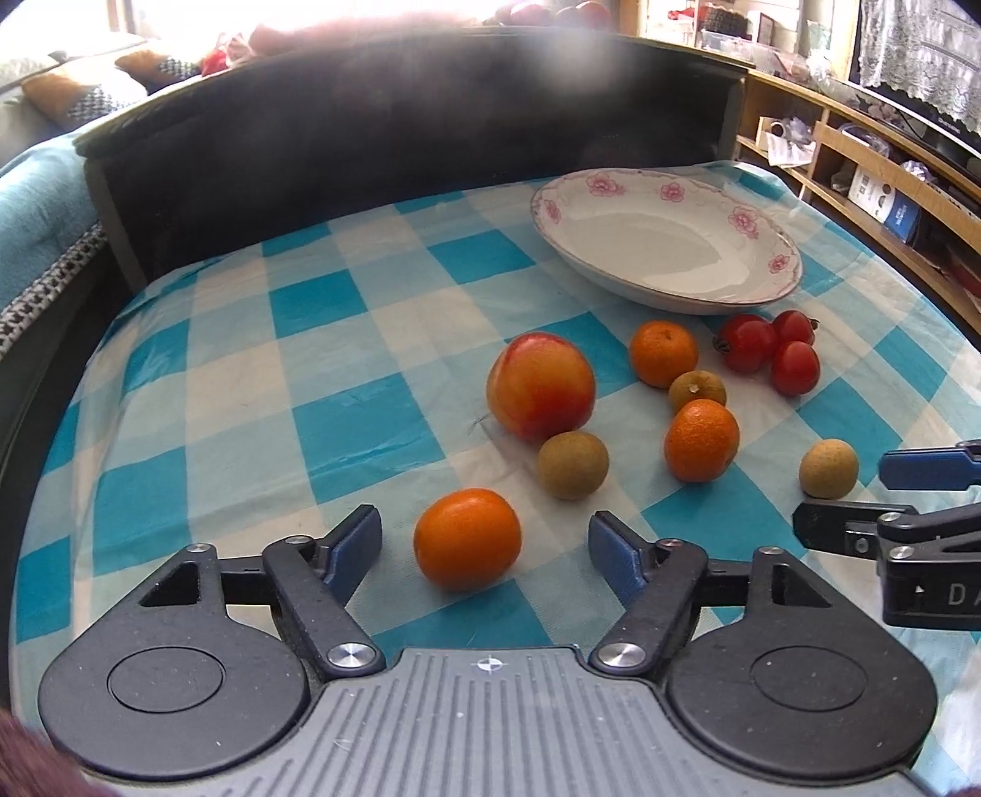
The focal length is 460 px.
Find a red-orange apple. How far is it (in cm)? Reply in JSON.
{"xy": [539, 383], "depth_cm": 15.9}
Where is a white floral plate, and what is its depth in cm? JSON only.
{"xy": [666, 241], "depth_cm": 27.7}
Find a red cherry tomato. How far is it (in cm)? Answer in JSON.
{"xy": [795, 372], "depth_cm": 18.7}
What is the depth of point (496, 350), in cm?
21.8
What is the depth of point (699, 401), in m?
0.162
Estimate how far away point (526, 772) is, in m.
0.040
